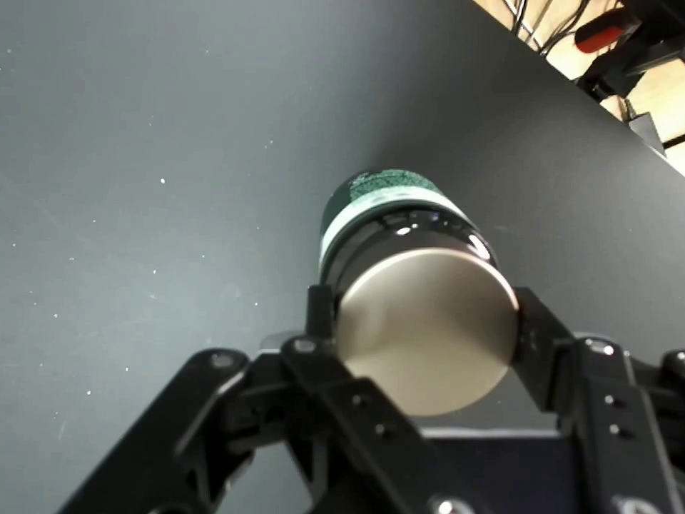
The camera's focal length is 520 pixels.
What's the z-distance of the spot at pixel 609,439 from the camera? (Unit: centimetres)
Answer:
8.7 centimetres
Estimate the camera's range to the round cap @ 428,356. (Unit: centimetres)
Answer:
15.7 centimetres
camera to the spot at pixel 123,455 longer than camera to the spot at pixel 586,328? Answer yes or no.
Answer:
No
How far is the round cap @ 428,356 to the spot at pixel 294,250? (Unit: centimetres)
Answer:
20.4 centimetres
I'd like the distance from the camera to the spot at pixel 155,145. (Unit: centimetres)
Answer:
33.7 centimetres
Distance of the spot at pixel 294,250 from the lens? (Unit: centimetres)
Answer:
35.0 centimetres
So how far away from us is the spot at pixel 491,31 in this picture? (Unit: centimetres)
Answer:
34.0 centimetres
